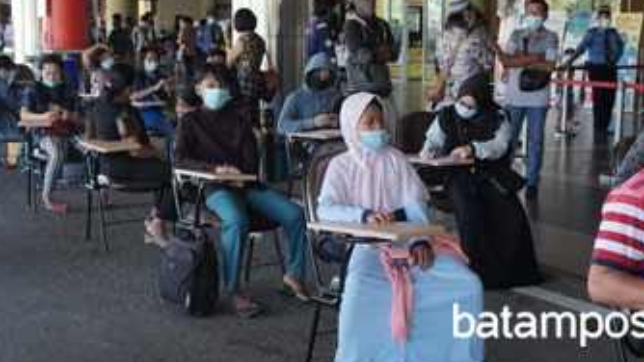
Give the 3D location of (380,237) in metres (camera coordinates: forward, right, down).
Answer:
(5.23, 0.27, 0.26)

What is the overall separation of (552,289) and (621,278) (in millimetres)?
3977

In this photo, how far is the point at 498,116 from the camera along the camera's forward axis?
25.1ft

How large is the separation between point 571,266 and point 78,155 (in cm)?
498

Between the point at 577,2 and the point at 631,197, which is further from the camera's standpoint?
the point at 577,2

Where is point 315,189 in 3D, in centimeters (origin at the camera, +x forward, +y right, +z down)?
(610, -4, 5)

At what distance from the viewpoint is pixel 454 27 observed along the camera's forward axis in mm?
10656

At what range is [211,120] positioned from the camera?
7.55 m

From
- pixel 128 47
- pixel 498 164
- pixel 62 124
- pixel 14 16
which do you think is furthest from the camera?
pixel 14 16

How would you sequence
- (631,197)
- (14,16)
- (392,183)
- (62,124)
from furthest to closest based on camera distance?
(14,16), (62,124), (392,183), (631,197)

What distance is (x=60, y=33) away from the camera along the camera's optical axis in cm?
1798

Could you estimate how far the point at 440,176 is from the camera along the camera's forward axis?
27.2 ft

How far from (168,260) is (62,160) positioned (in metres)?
4.06

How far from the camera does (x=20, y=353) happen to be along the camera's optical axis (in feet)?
20.3

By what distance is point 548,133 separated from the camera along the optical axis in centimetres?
1753

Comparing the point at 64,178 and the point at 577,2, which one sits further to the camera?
the point at 577,2

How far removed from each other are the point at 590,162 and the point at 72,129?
6.49m

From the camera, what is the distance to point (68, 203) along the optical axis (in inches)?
443

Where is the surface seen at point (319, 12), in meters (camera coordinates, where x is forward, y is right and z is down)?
(13.01, -0.03, -1.92)

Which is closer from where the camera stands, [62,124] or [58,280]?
[58,280]

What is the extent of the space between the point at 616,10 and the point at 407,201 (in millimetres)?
18356

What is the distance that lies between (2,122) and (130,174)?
13.0 feet

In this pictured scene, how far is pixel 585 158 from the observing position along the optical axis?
14.3 metres
